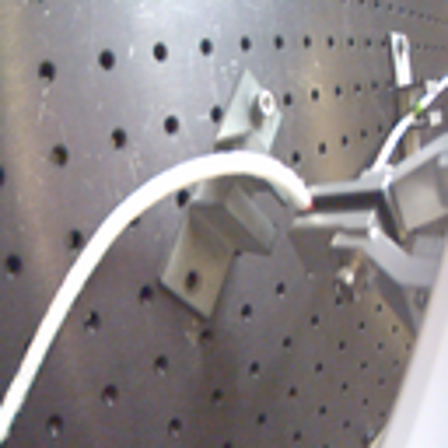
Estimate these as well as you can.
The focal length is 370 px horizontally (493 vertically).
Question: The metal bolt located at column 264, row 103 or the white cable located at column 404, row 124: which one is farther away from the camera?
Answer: the white cable

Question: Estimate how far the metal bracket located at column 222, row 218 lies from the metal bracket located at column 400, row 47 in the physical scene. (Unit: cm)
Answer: 22.1 centimetres

